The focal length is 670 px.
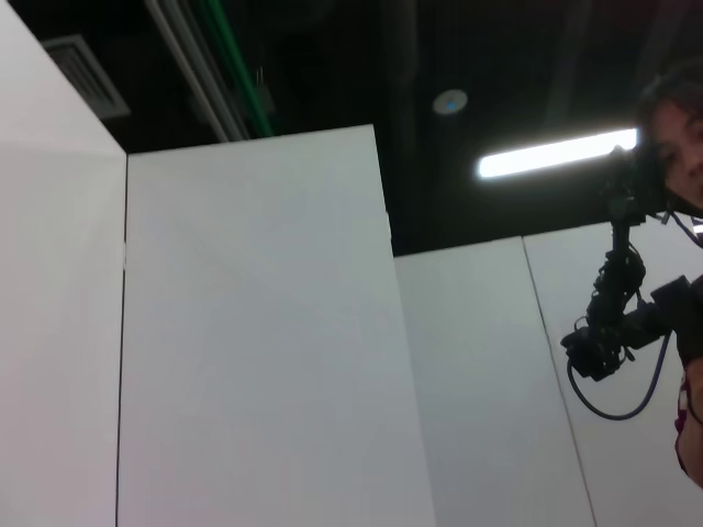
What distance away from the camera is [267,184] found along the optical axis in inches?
40.81

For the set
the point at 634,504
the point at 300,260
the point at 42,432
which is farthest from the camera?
the point at 634,504

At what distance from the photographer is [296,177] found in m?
1.041

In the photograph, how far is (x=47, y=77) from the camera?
2.918 ft

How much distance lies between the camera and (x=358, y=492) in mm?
835

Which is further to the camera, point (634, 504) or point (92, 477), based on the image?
point (634, 504)

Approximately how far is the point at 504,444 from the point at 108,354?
85.9 cm

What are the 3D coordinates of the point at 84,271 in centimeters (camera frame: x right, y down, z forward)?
(-34.0, 0.6, 88.1)

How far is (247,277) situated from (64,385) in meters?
0.290

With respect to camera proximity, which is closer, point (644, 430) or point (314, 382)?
point (314, 382)

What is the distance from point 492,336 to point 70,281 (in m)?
0.959

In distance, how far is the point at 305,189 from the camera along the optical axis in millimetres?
1031

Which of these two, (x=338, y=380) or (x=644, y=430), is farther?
(x=644, y=430)

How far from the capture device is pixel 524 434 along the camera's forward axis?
1.402 metres

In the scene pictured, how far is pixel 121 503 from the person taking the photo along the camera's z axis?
0.834m

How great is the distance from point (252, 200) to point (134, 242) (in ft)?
0.604

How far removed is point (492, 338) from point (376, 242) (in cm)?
62.6

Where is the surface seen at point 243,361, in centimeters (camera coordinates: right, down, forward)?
(-13.8, 13.0, 91.4)

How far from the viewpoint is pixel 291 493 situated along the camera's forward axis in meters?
0.837

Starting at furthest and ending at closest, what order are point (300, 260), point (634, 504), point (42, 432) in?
point (634, 504) > point (300, 260) > point (42, 432)

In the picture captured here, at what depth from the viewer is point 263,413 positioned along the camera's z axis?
88.3cm

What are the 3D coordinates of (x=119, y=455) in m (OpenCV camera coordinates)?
(-0.290, 0.243, 0.869)

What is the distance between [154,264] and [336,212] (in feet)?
0.916
